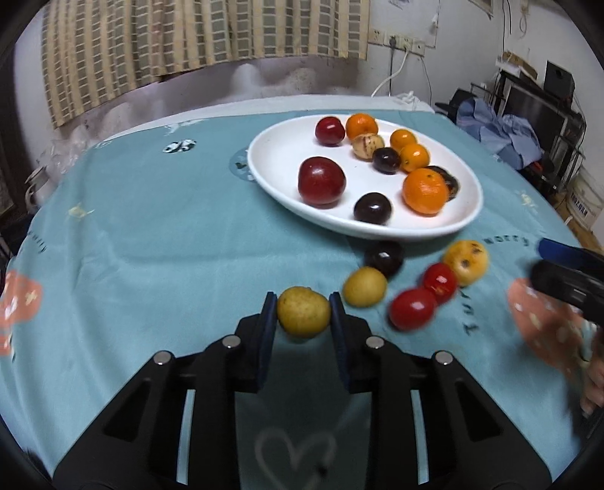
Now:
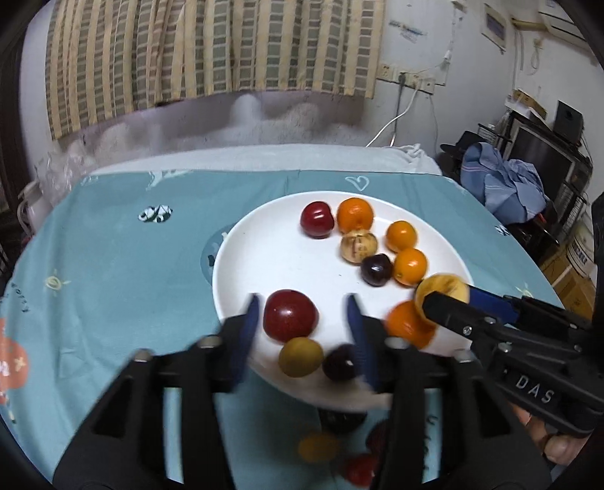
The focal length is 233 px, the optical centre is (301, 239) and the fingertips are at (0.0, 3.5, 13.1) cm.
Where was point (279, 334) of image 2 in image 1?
[314, 187]
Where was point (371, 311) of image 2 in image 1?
[388, 189]
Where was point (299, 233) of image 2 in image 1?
[315, 144]
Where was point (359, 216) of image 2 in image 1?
[365, 125]
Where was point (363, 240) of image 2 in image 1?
[372, 137]
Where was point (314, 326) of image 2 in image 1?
[343, 190]
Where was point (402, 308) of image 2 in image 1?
[416, 172]
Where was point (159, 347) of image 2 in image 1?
[191, 233]
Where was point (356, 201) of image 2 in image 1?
[361, 115]
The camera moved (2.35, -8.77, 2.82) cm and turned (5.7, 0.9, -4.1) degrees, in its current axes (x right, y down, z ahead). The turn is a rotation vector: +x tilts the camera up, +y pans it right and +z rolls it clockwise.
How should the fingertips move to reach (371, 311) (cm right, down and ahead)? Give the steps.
Match in image 1: (388, 189)
Lens distortion: too large to triangulate
Depth ≈ 20.0 cm
Right of the camera ≈ 6.4 cm
Down from the camera ≈ 6.7 cm
Offset = (right, down, depth) − fingertips = (6.4, 6.7, 20.0) − (0.0, 3.5, 13.1) = (6.4, 3.2, 6.9) cm
Between the fingers? no
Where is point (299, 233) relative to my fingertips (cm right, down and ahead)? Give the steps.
Match in image 1: (315, 144)
Lens distortion: too large to triangulate
Depth ≈ 27.2 cm
Right of the camera = (x − centre x) × depth ÷ focal length = (299 − 301) × 27.2 ÷ 233 = -0.2 cm
Down from the camera = (y − centre y) × depth ÷ focal length = (233 − 239) × 27.2 ÷ 233 = -0.7 cm
Offset = (right, down, depth) − fingertips = (-0.2, -0.7, 27.2) − (0.0, 3.5, 13.1) = (-0.2, -4.2, 14.1) cm
Between the fingers? no
